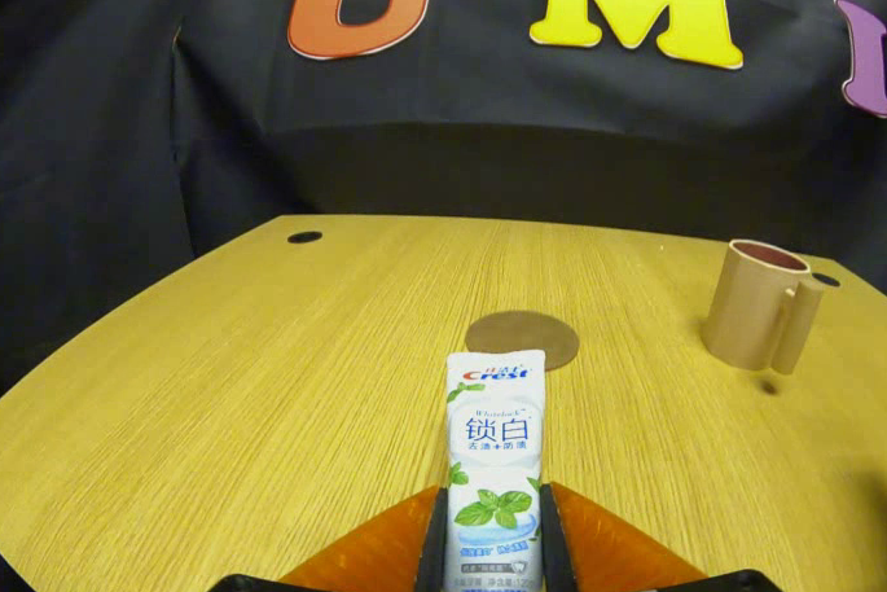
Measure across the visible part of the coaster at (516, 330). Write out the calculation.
Real size ≈ 8.9 cm
Edges: (473, 324), (578, 350)
Size in the image = √((578 - 473)² + (350 - 324)²) = 108 px
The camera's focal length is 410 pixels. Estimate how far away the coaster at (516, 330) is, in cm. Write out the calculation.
Depth = focal length · real size / size in the image = 410 · 8.9 / 108 = 33.8 cm
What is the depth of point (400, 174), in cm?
60.5
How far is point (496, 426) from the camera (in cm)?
13.3
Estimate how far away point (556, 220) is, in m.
0.638
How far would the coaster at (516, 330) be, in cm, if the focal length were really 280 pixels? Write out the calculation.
Depth = focal length · real size / size in the image = 280 · 8.9 / 108 = 23.1 cm
